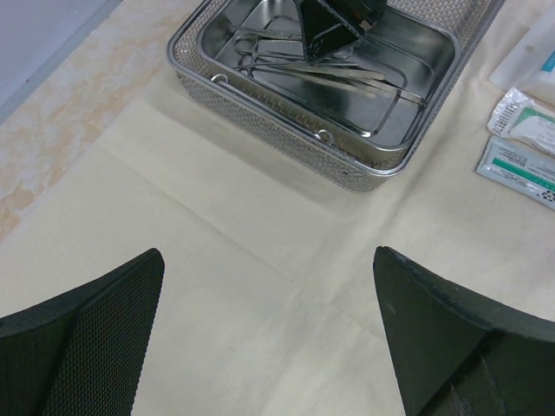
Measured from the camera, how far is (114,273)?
0.112 m

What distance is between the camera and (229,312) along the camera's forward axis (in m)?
0.344

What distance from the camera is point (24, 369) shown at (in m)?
0.063

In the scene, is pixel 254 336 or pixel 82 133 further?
pixel 82 133

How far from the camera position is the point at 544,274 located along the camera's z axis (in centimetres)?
35.7

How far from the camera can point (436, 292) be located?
0.097m

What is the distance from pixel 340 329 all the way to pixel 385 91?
0.256 metres

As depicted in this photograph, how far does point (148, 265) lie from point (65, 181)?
31.2cm

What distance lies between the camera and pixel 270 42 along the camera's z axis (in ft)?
1.413

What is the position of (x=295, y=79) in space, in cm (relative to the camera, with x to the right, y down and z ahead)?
(1.9, -14.3, 41.5)

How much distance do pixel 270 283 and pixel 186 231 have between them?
0.097 metres

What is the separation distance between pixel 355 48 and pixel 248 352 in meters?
0.345

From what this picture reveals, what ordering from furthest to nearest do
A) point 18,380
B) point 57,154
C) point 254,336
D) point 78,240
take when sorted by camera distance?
1. point 57,154
2. point 78,240
3. point 254,336
4. point 18,380

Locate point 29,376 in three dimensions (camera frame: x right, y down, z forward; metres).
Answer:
(-0.044, 0.030, 0.065)

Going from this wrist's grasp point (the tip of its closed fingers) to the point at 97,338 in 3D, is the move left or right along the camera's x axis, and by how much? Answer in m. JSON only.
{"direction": "left", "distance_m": 0.040}

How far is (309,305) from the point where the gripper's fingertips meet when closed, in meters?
0.212

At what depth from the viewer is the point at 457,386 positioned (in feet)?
0.275

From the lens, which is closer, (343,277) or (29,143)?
(343,277)

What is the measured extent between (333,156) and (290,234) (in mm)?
90

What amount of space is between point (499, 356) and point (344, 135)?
289mm

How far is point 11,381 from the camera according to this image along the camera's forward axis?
0.060m

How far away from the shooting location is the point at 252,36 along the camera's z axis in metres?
0.433

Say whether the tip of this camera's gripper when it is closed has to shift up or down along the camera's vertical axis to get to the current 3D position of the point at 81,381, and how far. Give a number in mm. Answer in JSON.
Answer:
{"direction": "down", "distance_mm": 20}

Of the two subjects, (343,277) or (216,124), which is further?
(216,124)

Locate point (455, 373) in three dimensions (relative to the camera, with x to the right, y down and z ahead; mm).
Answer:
(40, 37, 84)

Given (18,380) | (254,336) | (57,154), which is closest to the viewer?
(18,380)

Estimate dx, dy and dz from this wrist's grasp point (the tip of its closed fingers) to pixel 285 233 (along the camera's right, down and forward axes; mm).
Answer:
(12, 6, 218)
